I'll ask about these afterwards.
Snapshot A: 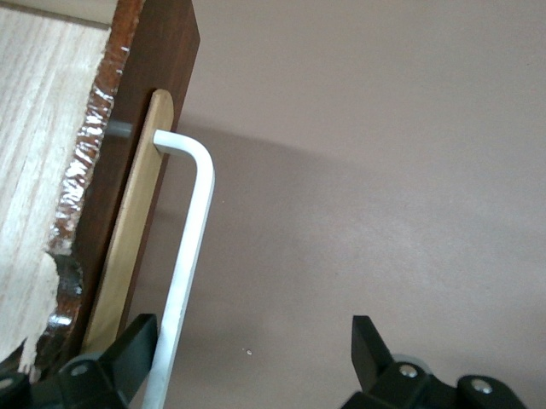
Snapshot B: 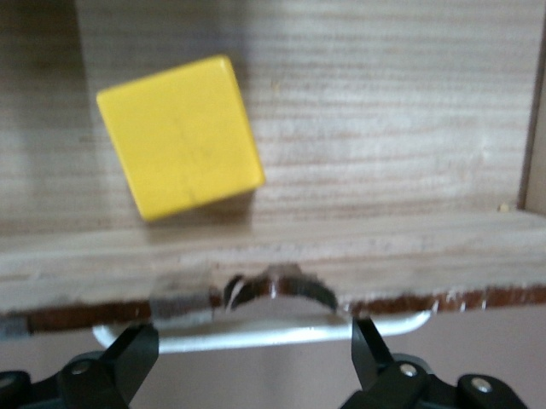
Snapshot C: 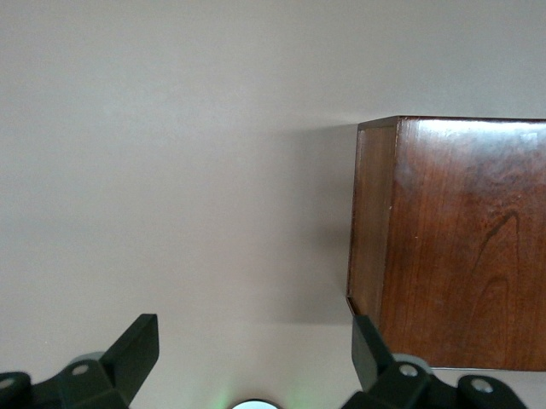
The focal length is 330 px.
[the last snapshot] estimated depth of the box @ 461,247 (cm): 42.7
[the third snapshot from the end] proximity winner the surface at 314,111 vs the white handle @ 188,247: white handle @ 188,247
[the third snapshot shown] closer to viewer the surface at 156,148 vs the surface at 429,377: surface at 429,377
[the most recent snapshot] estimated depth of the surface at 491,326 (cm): 44.8
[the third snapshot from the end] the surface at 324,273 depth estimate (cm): 30.7
